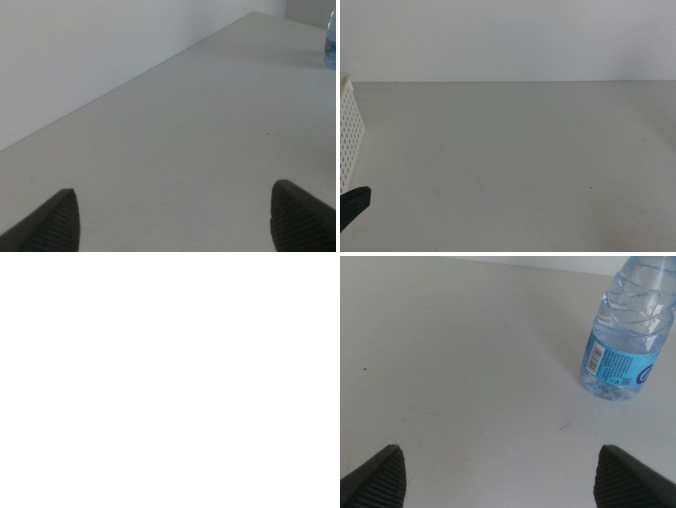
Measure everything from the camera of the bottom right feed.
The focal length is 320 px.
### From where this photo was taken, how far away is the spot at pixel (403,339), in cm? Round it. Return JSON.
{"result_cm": 37}

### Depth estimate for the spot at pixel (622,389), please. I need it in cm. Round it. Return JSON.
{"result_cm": 31}

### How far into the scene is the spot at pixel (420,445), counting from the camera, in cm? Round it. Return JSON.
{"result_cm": 26}

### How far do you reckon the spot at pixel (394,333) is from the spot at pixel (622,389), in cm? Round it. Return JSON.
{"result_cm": 26}

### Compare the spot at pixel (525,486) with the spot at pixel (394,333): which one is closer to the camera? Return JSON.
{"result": "spot at pixel (525,486)"}

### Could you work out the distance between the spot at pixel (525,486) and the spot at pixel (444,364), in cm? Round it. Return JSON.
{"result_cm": 16}

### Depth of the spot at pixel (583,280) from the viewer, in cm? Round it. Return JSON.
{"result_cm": 57}

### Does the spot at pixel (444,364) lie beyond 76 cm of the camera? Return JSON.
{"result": false}

